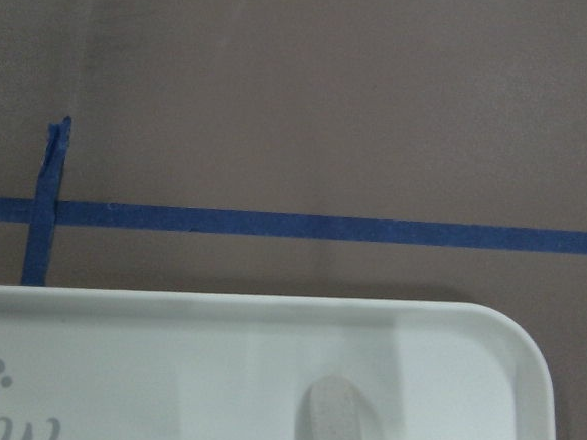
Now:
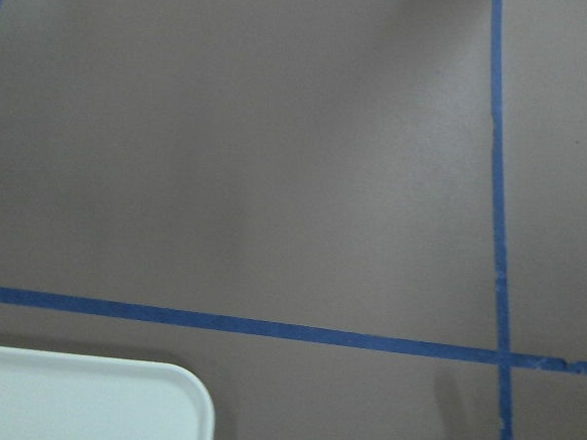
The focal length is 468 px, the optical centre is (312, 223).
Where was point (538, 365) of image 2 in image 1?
out of view
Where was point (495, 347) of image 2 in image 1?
out of view
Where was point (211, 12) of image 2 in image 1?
out of view
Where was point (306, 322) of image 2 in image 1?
out of view
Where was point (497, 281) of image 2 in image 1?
out of view
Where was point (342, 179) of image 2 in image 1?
out of view
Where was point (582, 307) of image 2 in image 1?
out of view
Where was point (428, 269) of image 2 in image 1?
out of view
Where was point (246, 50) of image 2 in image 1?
out of view
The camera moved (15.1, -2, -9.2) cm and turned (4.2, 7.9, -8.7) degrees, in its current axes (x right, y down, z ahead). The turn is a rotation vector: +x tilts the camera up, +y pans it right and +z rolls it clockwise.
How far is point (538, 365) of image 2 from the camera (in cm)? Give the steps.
Same point in image 1: out of view, so can't triangulate
Depth ≈ 34.3 cm
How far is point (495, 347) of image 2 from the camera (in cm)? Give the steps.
Same point in image 1: out of view, so can't triangulate
Depth ≈ 33.9 cm
